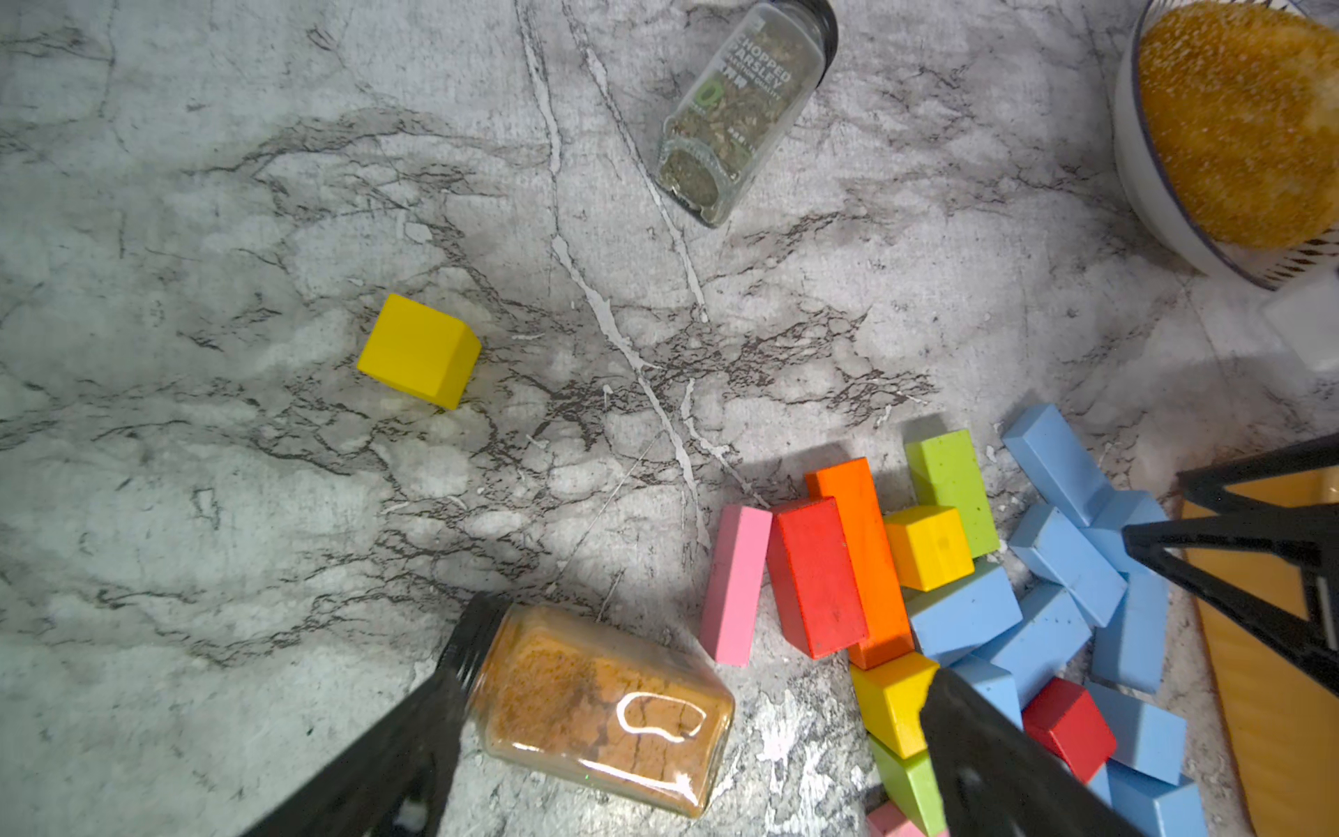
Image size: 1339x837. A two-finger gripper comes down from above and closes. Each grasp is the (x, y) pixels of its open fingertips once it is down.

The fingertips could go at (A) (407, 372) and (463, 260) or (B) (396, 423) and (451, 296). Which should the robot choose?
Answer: B

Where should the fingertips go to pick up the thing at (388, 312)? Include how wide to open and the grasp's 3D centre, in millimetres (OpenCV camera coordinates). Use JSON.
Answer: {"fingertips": [[367, 335], [493, 386]], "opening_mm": 52, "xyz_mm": [-104, -25, 194]}

